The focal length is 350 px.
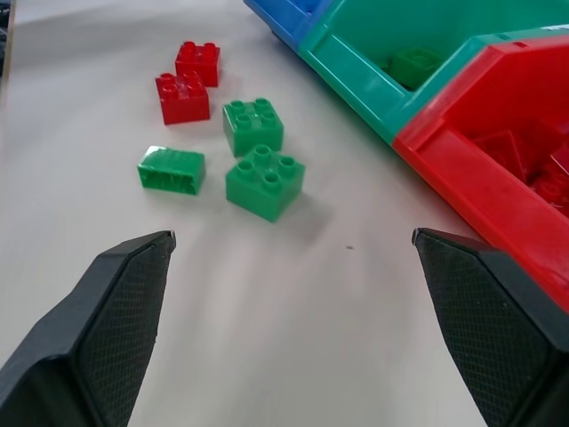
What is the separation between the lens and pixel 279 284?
165mm

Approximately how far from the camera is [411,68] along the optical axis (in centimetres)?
27.9

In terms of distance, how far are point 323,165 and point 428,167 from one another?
6.5 centimetres

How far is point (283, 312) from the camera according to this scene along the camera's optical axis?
0.16 meters

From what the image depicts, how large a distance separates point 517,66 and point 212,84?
0.20 m

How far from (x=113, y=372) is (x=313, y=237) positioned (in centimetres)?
13.1

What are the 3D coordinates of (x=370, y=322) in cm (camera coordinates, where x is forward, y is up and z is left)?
(15.5, -4.9, -4.0)

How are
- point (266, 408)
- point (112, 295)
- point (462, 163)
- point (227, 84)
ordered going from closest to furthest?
1. point (112, 295)
2. point (266, 408)
3. point (462, 163)
4. point (227, 84)

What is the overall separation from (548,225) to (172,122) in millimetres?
220

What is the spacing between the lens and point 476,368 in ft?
0.24

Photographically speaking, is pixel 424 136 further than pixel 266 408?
Yes

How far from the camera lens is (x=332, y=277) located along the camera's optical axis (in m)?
0.17

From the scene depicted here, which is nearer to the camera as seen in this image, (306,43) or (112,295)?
(112,295)

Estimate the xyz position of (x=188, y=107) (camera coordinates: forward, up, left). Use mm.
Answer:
(236, 71, 61)

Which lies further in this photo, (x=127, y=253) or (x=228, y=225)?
(x=228, y=225)

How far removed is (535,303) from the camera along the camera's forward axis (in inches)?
2.46

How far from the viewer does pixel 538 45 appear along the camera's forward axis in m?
0.18

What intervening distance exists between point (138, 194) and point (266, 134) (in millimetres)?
84

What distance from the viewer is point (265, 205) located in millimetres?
183

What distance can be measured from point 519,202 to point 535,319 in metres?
0.12

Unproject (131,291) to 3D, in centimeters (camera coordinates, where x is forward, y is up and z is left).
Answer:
(7.3, -1.6, 3.1)

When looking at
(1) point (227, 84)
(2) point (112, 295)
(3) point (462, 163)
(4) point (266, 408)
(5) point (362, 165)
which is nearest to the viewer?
(2) point (112, 295)

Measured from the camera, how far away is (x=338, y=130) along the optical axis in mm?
250
